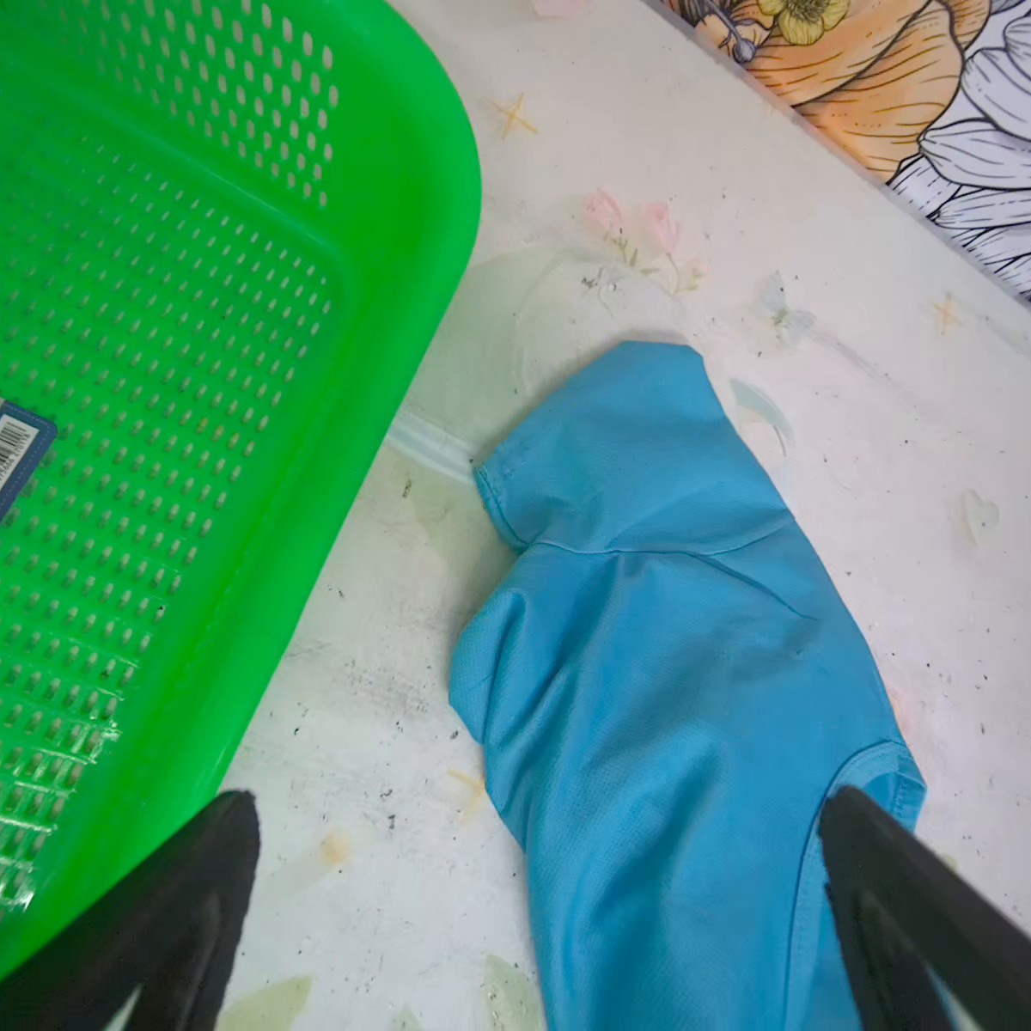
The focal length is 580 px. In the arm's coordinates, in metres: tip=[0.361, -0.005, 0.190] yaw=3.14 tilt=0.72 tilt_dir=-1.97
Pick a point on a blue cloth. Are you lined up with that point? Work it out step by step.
Blue cloth: pixel (667, 668)
Going straight down, the gripper lands at: (409, 694)
Offset right in the image ≈ 0.124 m
Offset up in the image ≈ 0.007 m
Image right, in the arm's axes = (cos(yaw), sin(yaw)) = (cos(3.14), sin(3.14)) = (-1.000, 0.002)
Image up, in the arm's axes = (-sin(yaw), cos(yaw)) = (-0.002, -1.000)
Move = offset right × image right + offset up × image up = 0.124 × (-1.000, 0.002) + 0.007 × (-0.002, -1.000) = (-0.124, -0.007) m
Target = tip + move = (0.361, -0.005) + (-0.124, -0.007) = (0.237, -0.012) m
Length of the move = √((-0.124)² + (-0.007)²) = 0.124 m
Lined up (within 0.02 m)? 0.124 ≥ 0.02, so no
